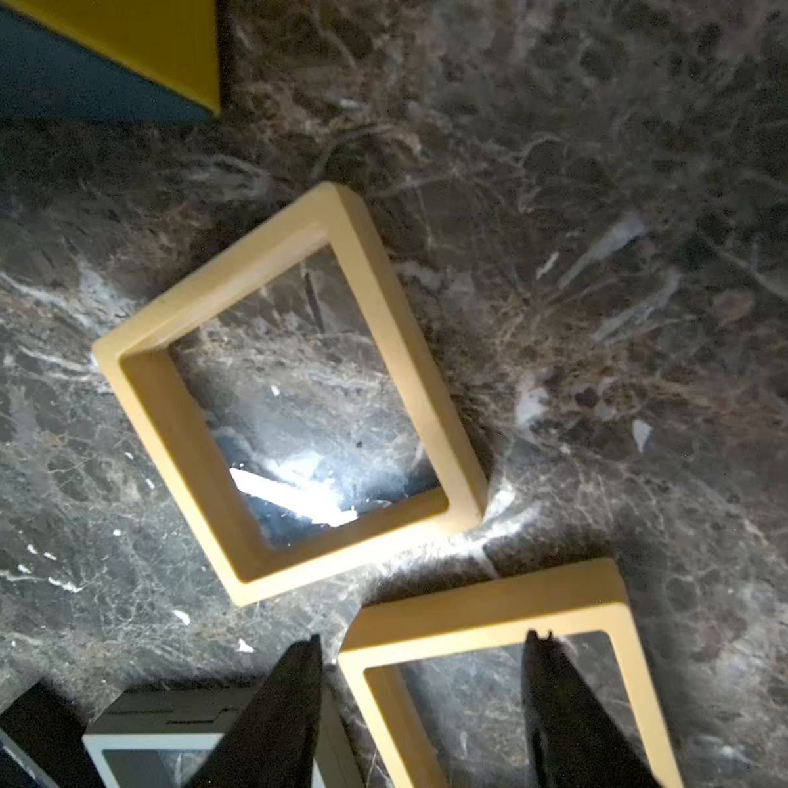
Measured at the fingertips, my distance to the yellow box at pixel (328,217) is 9.5cm.
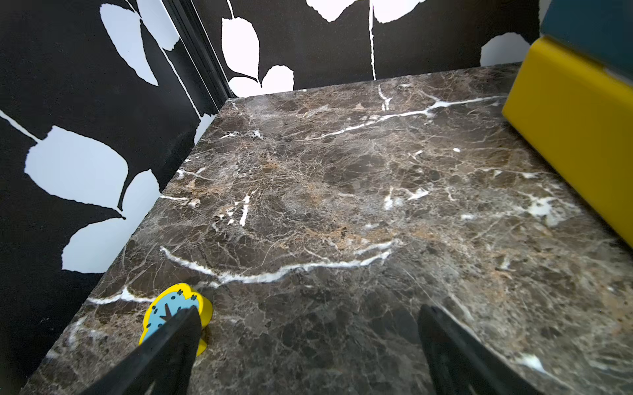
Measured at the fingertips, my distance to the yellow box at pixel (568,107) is 23.7cm.
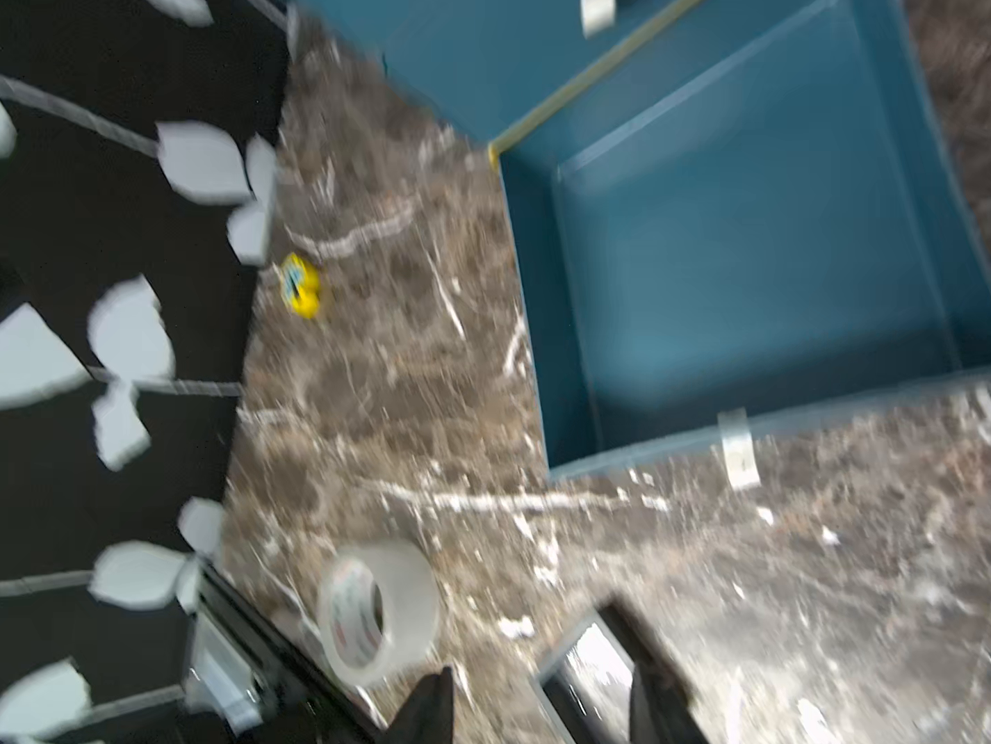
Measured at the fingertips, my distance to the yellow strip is 26.0cm.
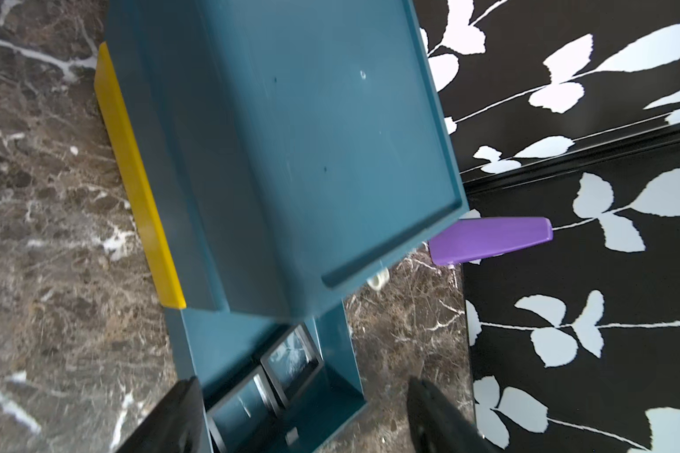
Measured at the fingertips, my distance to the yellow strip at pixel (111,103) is 26.2cm.
